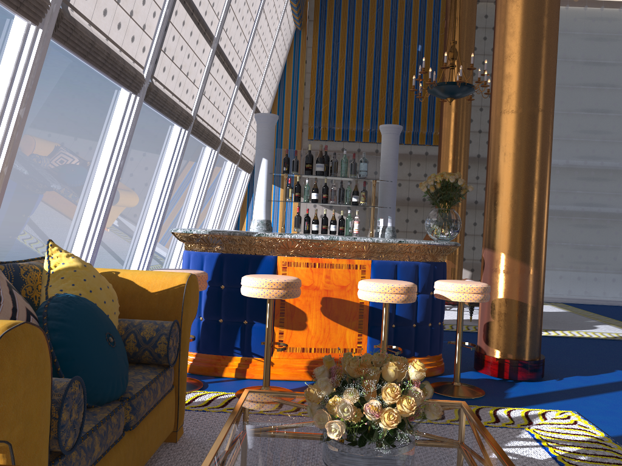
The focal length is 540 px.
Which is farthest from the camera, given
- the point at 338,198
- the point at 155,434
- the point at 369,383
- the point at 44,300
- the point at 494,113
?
the point at 338,198

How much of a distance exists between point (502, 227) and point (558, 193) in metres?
6.84

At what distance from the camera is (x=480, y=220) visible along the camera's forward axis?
10500mm

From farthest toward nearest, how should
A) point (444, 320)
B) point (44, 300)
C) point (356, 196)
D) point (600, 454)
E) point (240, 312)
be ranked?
point (444, 320), point (356, 196), point (240, 312), point (600, 454), point (44, 300)

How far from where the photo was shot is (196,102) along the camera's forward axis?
602 centimetres

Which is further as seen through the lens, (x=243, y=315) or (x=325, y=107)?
(x=325, y=107)

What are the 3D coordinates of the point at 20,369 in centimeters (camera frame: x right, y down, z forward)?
(-70, 30, 124)

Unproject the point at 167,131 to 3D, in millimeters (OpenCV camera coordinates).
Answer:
(-7531, -5203, 26230)

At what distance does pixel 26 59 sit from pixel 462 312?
317 cm

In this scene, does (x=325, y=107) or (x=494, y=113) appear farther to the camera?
(x=325, y=107)

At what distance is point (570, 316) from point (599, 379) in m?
3.97

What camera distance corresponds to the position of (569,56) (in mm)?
10272

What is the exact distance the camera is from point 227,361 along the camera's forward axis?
391cm

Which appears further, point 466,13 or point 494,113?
point 466,13

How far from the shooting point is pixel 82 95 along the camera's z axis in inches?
913

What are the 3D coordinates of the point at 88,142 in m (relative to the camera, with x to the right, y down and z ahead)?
(-10.14, -4.18, 23.32)

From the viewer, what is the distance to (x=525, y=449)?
282 cm

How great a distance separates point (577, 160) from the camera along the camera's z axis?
10289mm

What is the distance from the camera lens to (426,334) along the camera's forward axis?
4.18m

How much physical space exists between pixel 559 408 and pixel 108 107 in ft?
79.7

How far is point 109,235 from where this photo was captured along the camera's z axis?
2443 centimetres

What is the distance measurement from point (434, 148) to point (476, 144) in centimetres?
83

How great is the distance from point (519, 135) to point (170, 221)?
2453 cm
